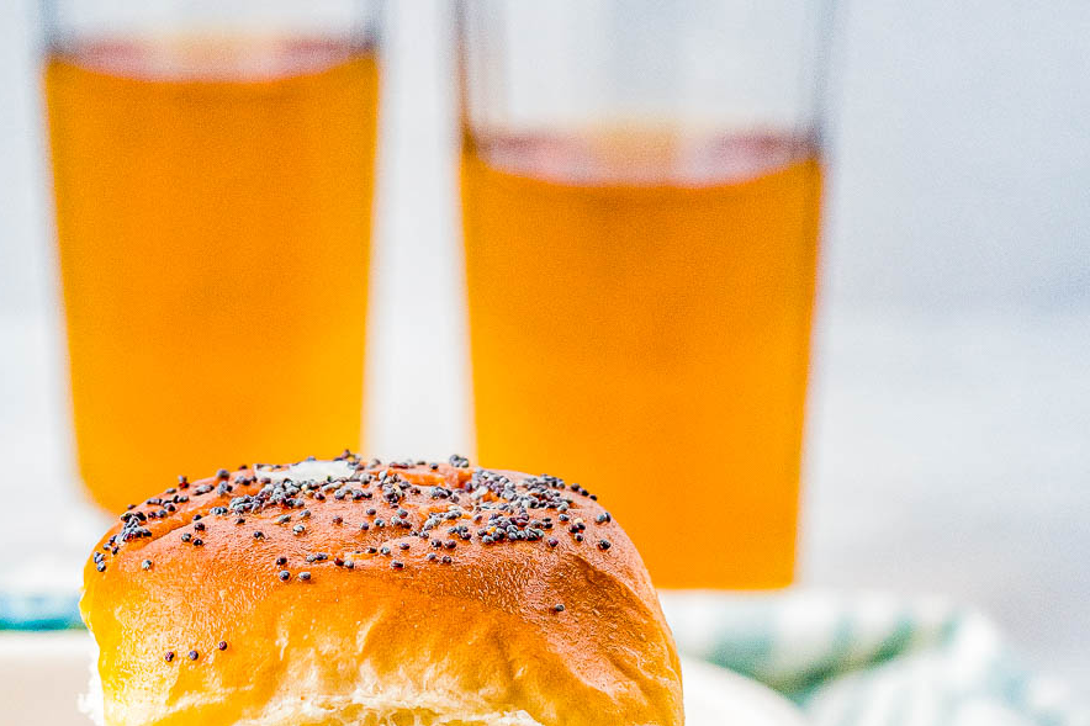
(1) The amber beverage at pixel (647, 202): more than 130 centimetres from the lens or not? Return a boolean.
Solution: false
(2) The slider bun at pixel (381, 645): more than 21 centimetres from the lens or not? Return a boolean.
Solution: true
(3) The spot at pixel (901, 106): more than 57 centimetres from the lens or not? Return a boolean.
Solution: true
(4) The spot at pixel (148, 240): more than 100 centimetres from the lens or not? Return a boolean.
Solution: false
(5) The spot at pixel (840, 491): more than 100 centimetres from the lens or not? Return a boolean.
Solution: false
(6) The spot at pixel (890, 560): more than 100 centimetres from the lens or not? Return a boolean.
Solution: false
